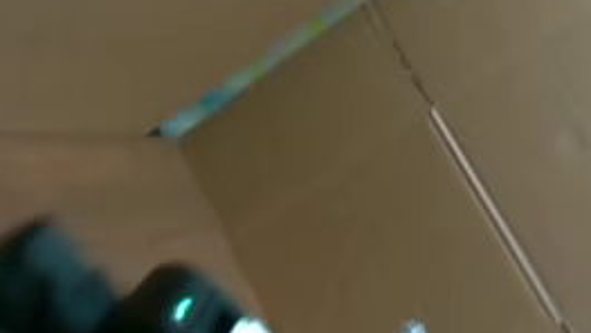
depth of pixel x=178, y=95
120.7 centimetres
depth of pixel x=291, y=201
125.4 centimetres
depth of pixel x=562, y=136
103.8 centimetres
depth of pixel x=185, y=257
120.2 centimetres
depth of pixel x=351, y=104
119.3 centimetres
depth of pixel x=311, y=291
124.1 centimetres
